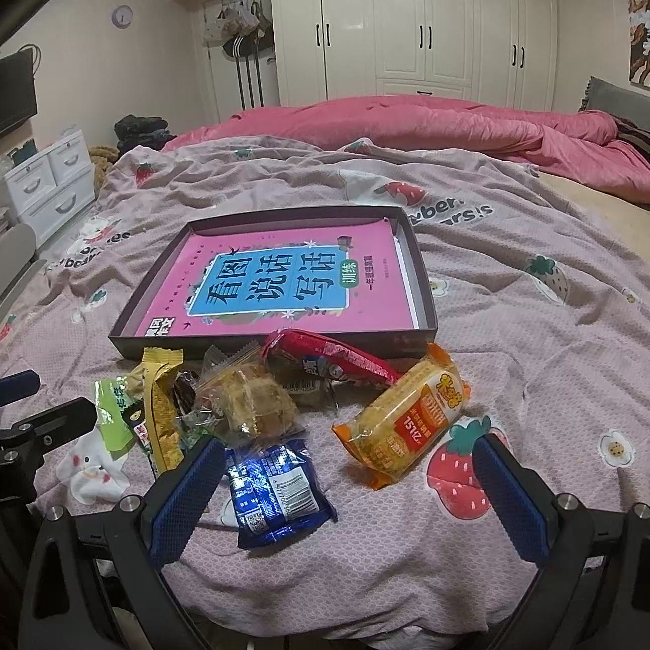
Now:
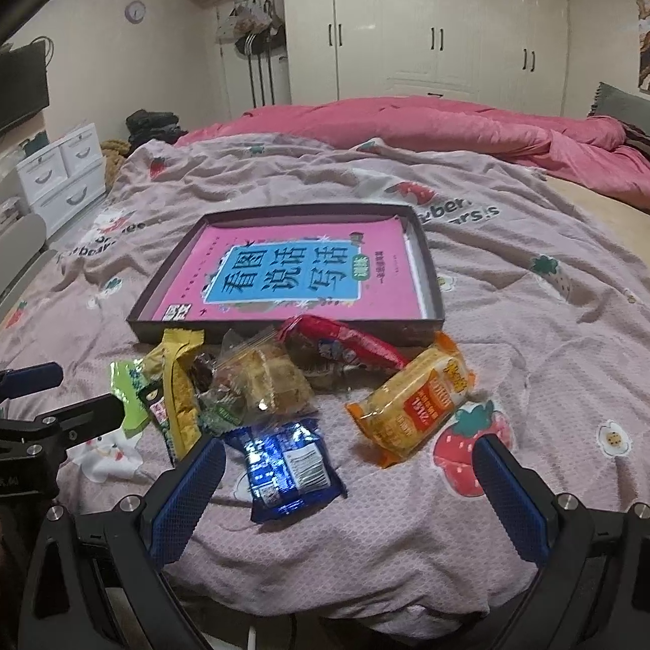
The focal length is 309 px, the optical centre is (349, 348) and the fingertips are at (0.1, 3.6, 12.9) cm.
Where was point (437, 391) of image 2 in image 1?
[430, 408]
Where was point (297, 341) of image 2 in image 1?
[281, 358]
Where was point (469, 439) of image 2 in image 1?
[465, 458]
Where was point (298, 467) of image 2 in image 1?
[284, 493]
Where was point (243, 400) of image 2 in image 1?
[226, 422]
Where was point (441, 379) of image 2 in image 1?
[434, 395]
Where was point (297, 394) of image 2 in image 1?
[281, 415]
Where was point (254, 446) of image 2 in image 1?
[238, 471]
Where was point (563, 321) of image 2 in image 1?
[562, 324]
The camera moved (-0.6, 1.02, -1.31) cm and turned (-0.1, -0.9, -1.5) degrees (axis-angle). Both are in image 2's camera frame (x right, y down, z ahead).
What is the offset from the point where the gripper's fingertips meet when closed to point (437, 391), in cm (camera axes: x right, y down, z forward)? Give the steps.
In image 1: (430, 408)
Lens distortion: small
Corrected for the turn = (430, 408) rotated by (0.1, 0.9, 1.5) degrees = (434, 410)
Shift in y = 410 - 391 = 19 px
Pixels from centre = 410 - 348 = 62 px
Depth = (focal length * move down - pixels from centre * move ahead) / shift = (309 * 1.02 - 62 * (-1.31)) / 19 = (315.18 - (-81.22)) / 19 = 396.4 / 19 = 20.9 cm
Right of the camera ~ 6.1 cm
Down from the camera ~ 3.0 cm
Offset = (right, down, depth) - fingertips = (6.1, 3.0, 20.9) - (0.1, 3.6, 12.9) = (6.0, -0.6, 8.0) cm
Would closing now pinch that exact spot? no
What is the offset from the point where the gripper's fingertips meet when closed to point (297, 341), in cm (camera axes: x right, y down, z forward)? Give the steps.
In image 1: (281, 358)
Lens distortion: small
Corrected for the turn = (281, 358) rotated by (0.1, 0.9, 1.5) degrees = (286, 356)
Shift in y = 356 - 341 = 15 px
Pixels from centre = 356 - 348 = 8 px
Depth = (focal length * move down - pixels from centre * move ahead) / shift = (309 * 1.02 - 8 * (-1.31)) / 15 = (315.18 - (-10.48)) / 15 = 325.66 / 15 = 21.7 cm
Right of the camera = (x - centre x) * depth / focal length = (297 - 349) * 21.7 / 309 = -3.7 cm
Down from the camera = (y - centre y) * depth / focal length = (341 - 348) * 21.7 / 309 = -0.5 cm
Offset = (right, down, depth) - fingertips = (-3.7, -0.5, 21.7) - (0.1, 3.6, 12.9) = (-3.8, -4.1, 8.8) cm
Would closing now pinch that exact spot? no
